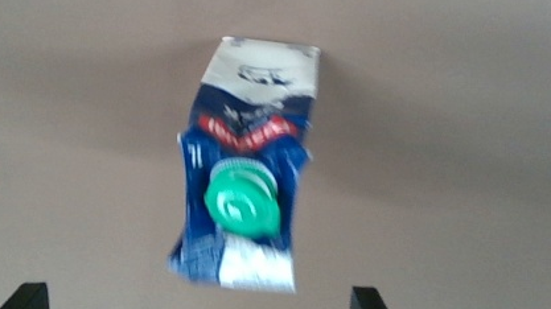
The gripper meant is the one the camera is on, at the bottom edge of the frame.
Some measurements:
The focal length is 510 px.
[INFO] the green cap sideways correction: right: 1.2 cm
[INFO] gripper advance to level with the green cap: 6.0 cm
